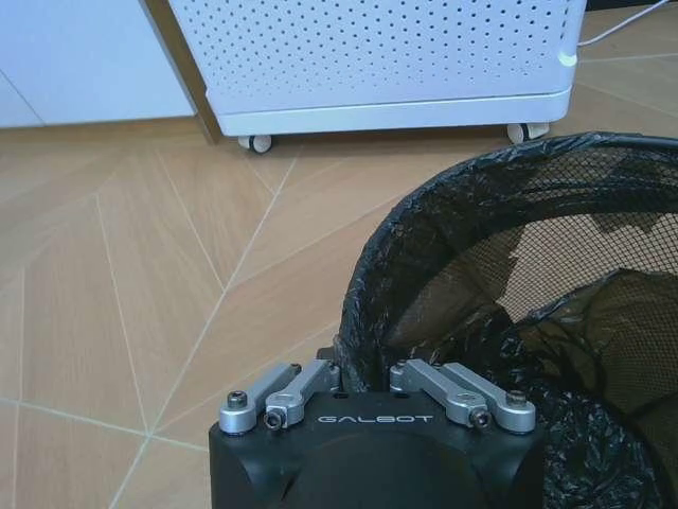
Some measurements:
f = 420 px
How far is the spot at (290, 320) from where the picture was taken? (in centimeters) Around 52.5cm.
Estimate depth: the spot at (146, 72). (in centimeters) It's roughly 73.0cm from the lens.
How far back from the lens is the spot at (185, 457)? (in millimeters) Roughly 438mm.
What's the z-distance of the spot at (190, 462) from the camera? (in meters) 0.433m, roughly.
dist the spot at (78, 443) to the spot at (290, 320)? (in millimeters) They're about 276mm apart.
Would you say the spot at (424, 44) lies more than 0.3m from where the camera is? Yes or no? yes
